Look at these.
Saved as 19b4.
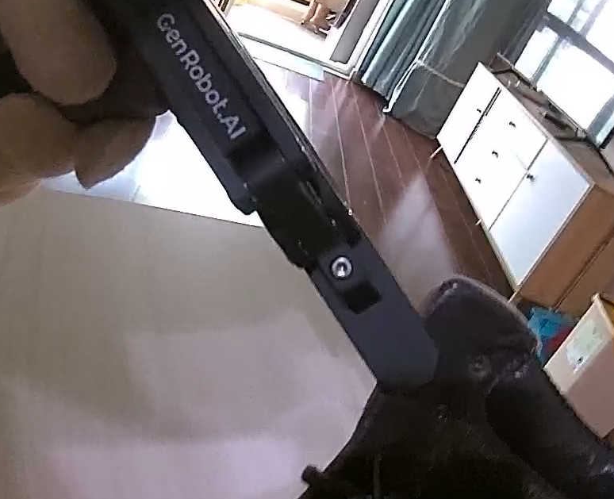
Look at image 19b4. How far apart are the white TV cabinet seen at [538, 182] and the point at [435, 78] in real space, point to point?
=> About 1.35 m
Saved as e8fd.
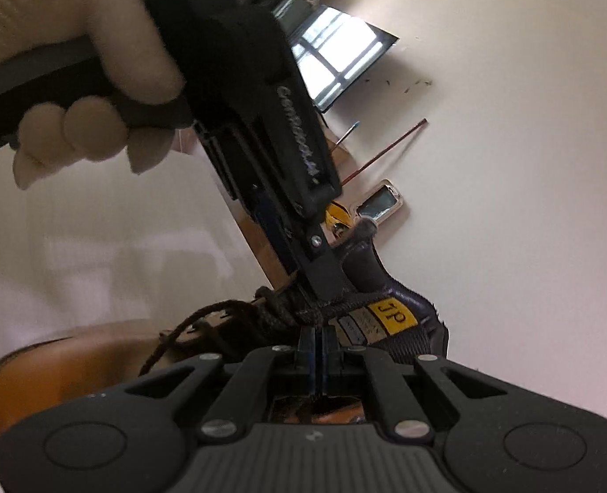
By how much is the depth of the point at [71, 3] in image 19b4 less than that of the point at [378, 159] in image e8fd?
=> 1.69 m
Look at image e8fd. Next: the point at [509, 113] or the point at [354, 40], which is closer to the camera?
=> The point at [509, 113]
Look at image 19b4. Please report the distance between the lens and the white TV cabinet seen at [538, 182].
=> About 1.98 m
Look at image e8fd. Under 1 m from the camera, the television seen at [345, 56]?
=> No
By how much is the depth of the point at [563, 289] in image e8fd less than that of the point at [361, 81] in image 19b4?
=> 2.54 m
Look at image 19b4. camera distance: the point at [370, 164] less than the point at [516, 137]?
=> No
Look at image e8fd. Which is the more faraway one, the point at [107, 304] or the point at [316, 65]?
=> The point at [316, 65]
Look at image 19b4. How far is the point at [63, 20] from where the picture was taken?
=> About 0.14 m
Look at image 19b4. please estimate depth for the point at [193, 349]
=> About 0.35 m
